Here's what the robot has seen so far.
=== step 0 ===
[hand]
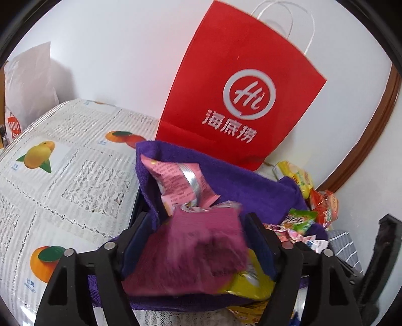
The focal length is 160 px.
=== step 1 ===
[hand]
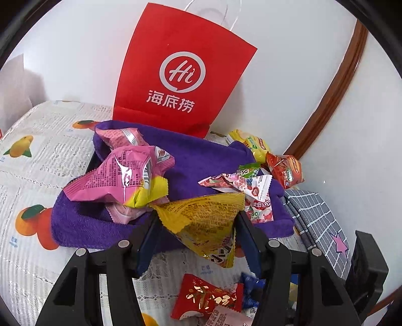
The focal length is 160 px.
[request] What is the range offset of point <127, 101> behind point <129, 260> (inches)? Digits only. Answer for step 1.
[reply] 7.7
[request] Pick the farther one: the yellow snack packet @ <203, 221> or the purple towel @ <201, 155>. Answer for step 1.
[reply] purple towel
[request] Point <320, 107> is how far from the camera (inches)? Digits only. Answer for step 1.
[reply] 18.3
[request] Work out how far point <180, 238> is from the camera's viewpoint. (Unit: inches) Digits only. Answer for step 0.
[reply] 3.5
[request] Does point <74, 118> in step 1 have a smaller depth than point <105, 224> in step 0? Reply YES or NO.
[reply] NO
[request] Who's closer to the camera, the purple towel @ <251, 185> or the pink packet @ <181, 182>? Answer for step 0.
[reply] pink packet
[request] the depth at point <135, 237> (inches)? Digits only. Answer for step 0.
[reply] 3.1
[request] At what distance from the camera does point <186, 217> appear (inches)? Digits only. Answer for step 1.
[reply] 3.6
